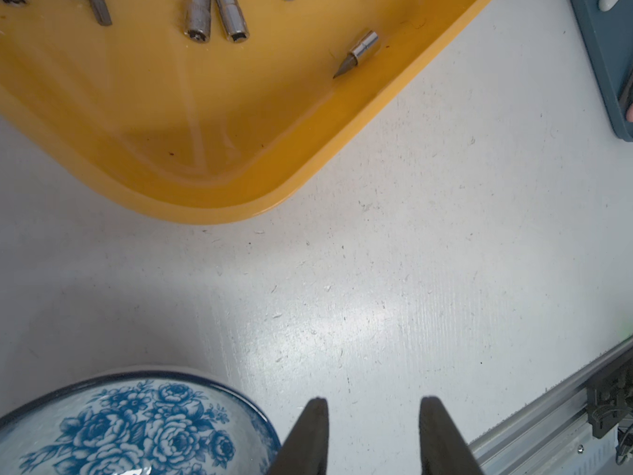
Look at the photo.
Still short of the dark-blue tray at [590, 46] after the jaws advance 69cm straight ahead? Nope
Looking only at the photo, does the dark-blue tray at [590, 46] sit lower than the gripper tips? Nope.
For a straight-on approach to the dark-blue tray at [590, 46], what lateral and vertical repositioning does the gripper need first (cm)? About 26.4cm right and 8.8cm up.
